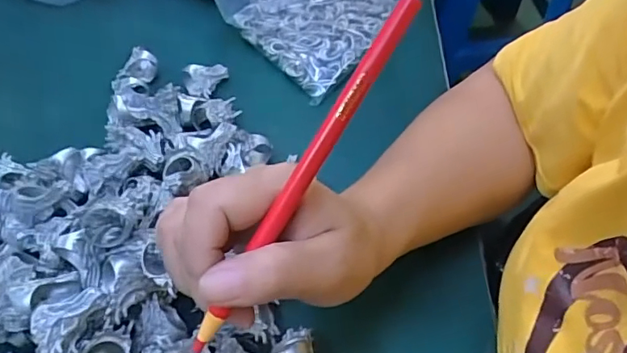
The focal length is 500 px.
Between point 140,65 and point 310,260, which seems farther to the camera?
point 140,65

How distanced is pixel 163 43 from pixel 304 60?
135 millimetres

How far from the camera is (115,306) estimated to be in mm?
271

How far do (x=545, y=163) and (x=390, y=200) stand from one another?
0.345 feet

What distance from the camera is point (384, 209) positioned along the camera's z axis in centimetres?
27.2

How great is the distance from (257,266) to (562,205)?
14.8 centimetres

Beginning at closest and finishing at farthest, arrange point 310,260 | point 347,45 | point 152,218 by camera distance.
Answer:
point 310,260 < point 152,218 < point 347,45

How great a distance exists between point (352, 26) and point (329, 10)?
0.024 metres

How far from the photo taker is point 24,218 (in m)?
0.330

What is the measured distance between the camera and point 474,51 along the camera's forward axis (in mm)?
1129

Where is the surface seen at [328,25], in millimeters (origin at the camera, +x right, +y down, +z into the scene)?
(13, -130, 429)

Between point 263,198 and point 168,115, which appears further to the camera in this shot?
point 168,115

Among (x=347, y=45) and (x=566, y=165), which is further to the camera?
(x=347, y=45)

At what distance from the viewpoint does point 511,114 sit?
0.317 metres

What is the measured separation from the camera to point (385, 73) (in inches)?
21.27

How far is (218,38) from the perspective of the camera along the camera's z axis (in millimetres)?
451

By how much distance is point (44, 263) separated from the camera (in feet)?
0.999

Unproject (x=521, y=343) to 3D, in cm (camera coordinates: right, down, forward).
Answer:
(10.5, 8.4, 25.0)

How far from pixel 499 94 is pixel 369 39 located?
0.142 meters

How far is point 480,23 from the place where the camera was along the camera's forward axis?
1.281m

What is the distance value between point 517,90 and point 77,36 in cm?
38.8

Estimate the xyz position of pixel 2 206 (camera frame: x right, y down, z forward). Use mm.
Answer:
(-214, 20, 353)

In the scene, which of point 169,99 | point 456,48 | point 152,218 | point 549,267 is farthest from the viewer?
point 456,48
